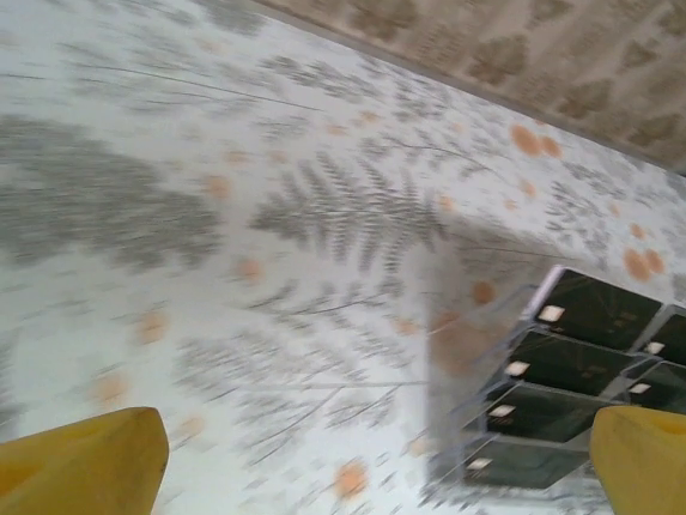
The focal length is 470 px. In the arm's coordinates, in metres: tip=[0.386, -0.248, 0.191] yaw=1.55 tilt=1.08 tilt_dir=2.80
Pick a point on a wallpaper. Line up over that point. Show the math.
Wallpaper: at (254, 214)
Going straight down, the gripper lands at: (212, 486)
Error right in the picture ~ -0.002 m
Error up in the picture ~ 0.155 m
Picture right, in the arm's axes = (cos(yaw), sin(yaw)) = (cos(1.55), sin(1.55)) = (0.021, 1.000)
Picture up, in the arm's axes = (-sin(yaw), cos(yaw)) = (-1.000, 0.021)
Move = error right * picture right + error up * picture up = -0.002 * (0.021, 1.000) + 0.155 * (-1.000, 0.021) = (-0.155, 0.001) m
Goal = tip + move = (0.386, -0.248) + (-0.155, 0.001) = (0.231, -0.247) m
Length of the move = sqrt((-0.155)**2 + 0.001**2) = 0.155 m
Lined up already (within 0.02 m)? 0.155 >= 0.02, so no
